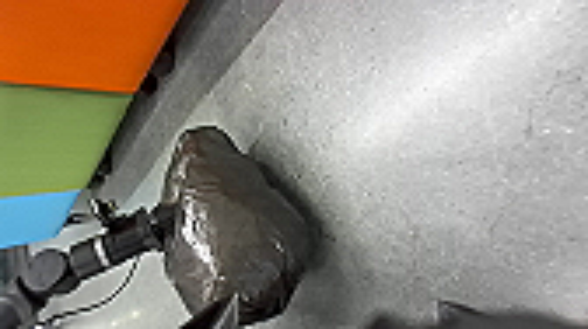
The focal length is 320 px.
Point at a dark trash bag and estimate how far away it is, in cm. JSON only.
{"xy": [236, 246], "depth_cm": 44.7}
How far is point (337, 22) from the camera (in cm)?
51.6
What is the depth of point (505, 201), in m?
0.37
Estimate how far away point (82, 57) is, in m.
0.67
